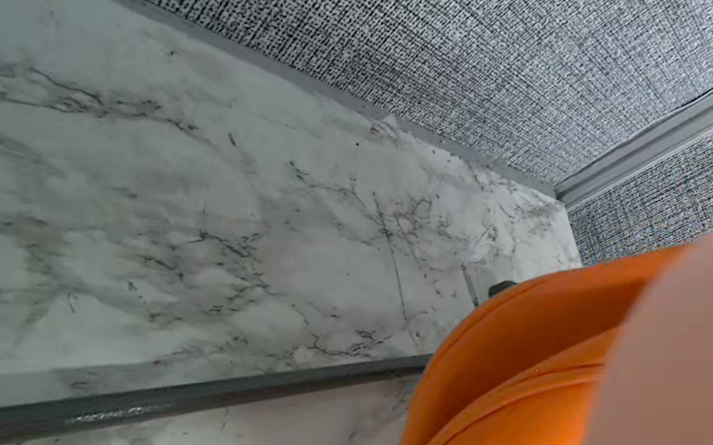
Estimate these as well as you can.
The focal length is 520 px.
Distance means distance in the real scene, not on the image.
As the crow flies, the spot at pixel 169,137 to the spot at pixel 567,112 is 42.9 centimetres.
Along the camera's viewing axis, the spot at pixel 383,232 is 42.6 centimetres out.
The spot at pixel 418,282 sits 42.9 centimetres from the camera.
The spot at pixel 505,154 is at a depth of 63.2 centimetres.
